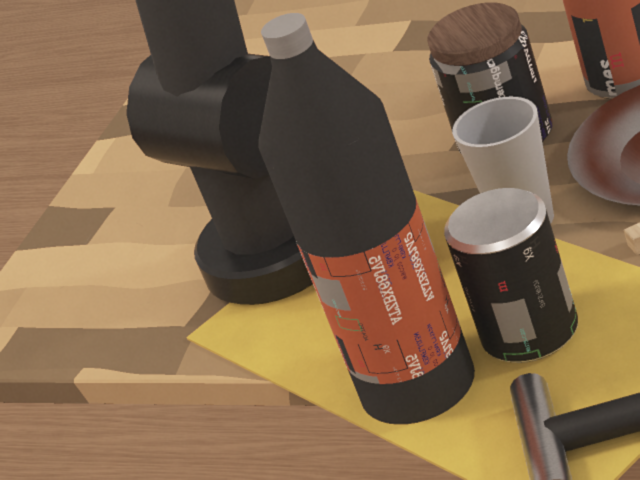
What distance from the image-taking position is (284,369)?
1333 mm

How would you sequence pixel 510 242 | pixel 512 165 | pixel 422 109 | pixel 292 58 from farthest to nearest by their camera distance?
pixel 422 109
pixel 512 165
pixel 510 242
pixel 292 58

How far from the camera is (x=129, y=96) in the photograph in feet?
4.501

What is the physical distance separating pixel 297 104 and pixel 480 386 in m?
0.272

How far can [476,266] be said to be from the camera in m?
1.200

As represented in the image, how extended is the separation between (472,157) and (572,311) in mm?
156

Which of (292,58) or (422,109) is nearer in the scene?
(292,58)

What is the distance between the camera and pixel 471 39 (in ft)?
4.666

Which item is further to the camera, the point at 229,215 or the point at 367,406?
the point at 229,215

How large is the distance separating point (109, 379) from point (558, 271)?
39.5 cm

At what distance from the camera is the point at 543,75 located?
1569mm

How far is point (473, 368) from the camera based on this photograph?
125.6 cm

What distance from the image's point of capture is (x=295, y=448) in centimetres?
222.8

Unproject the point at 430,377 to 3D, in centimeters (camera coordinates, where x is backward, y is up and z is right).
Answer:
(-121.4, -9.7, 7.8)

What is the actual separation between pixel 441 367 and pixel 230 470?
1059 millimetres

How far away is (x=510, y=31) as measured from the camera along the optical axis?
4.645 ft

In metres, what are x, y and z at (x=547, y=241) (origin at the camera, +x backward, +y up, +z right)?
(-1.205, -0.001, 0.160)
